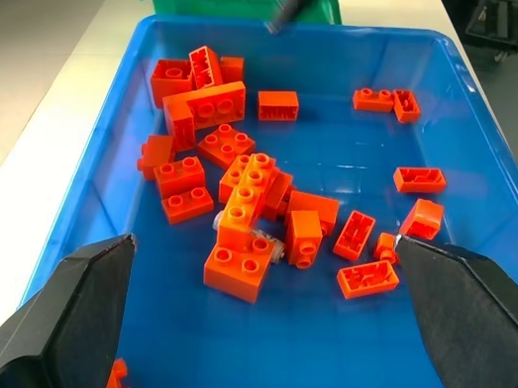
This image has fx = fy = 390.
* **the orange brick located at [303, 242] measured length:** 3.3 centimetres
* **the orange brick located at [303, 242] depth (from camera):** 21.0 centimetres
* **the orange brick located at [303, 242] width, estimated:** 2.0 centimetres
